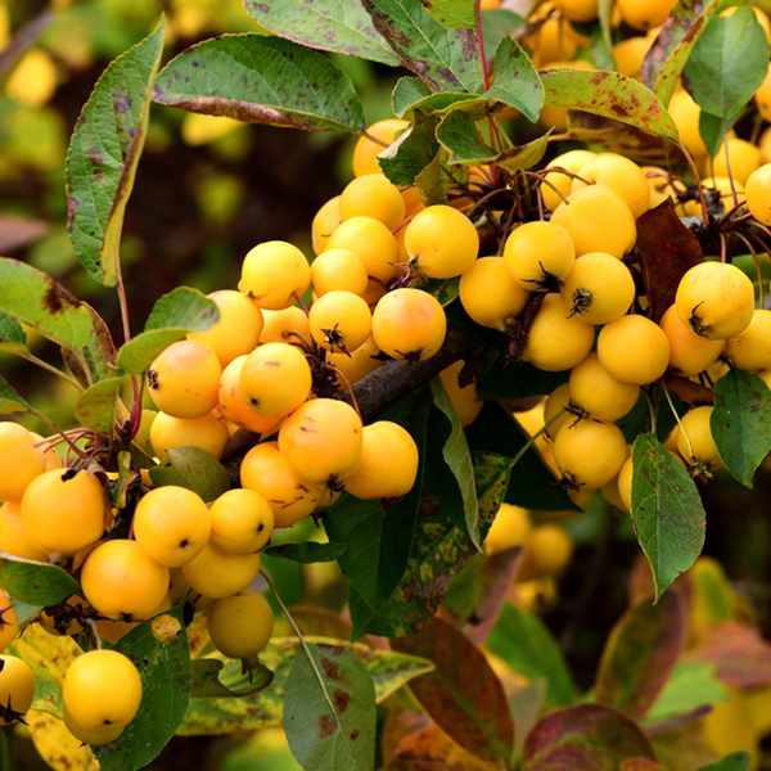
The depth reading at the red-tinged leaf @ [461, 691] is 418 mm.
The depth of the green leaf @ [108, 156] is 291 mm.
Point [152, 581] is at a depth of 270 mm.
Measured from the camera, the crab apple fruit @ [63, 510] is 266 mm away.
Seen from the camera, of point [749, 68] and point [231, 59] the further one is point [749, 68].
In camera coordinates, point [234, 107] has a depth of 329 mm.
